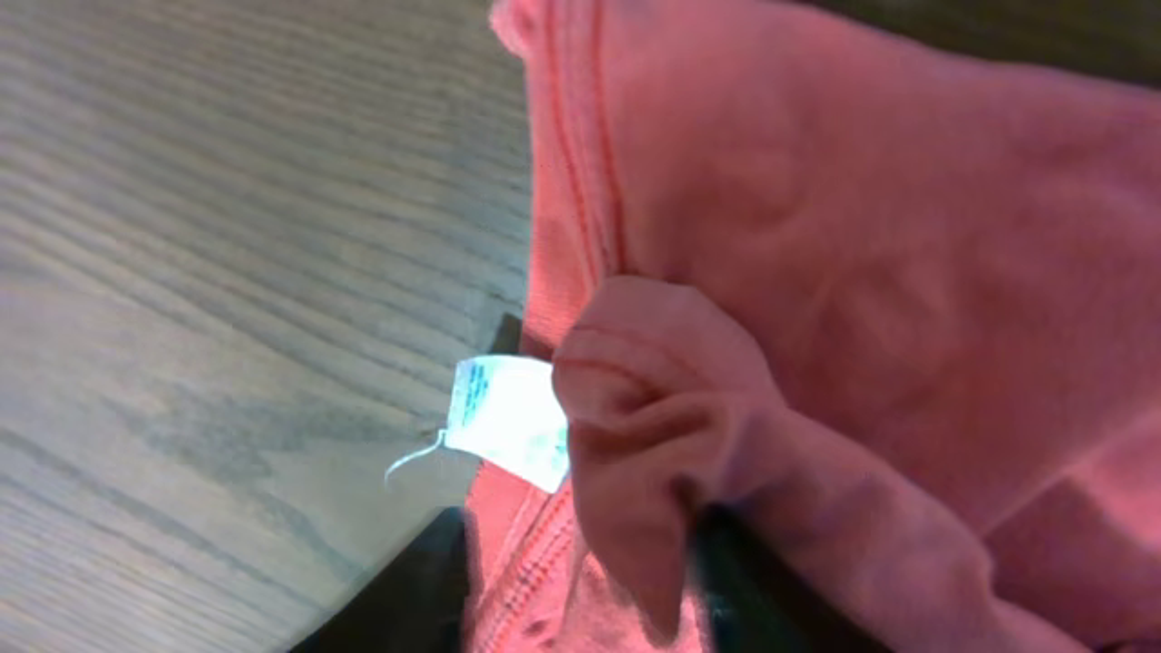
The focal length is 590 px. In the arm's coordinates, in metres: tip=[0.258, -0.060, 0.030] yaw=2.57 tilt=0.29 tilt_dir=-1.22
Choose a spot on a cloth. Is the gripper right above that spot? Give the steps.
Cloth: at (873, 370)
Spot straight below the gripper: (579, 537)
Gap right in the image ~ 0.046 m
Gap up in the image ~ 0.023 m
Image right, in the arm's axes = (cos(yaw), sin(yaw)) = (cos(2.57), sin(2.57)) = (-0.841, 0.541)
Image up, in the arm's axes = (-sin(yaw), cos(yaw)) = (-0.541, -0.841)
Move = gap right * image right + gap up * image up = 0.046 * (-0.841, 0.541) + 0.023 * (-0.541, -0.841) = (-0.051, 0.006) m
Goal = tip + move = (0.258, -0.060) + (-0.051, 0.006) = (0.207, -0.054) m
Distance to move = sqrt((-0.051)**2 + 0.006**2) = 0.051 m
Lined up (within 0.02 m)? 0.051 >= 0.02, so no
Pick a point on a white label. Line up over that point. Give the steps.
White label: at (505, 416)
Spot straight below the gripper: (579, 537)
Gap right in the image ~ -0.026 m
Gap up in the image ~ 0.003 m
Image right, in the arm's axes = (cos(yaw), sin(yaw)) = (cos(2.57), sin(2.57)) = (-0.841, 0.541)
Image up, in the arm's axes = (-sin(yaw), cos(yaw)) = (-0.541, -0.841)
Move = gap right * image right + gap up * image up = -0.026 * (-0.841, 0.541) + 0.003 * (-0.541, -0.841) = (0.020, -0.017) m
Goal = tip + move = (0.258, -0.060) + (0.020, -0.017) = (0.278, -0.077) m
Distance to move = sqrt(0.020**2 + (-0.017)**2) = 0.026 m
Lined up before the move (within 0.02 m)? 0.026 >= 0.02, so no
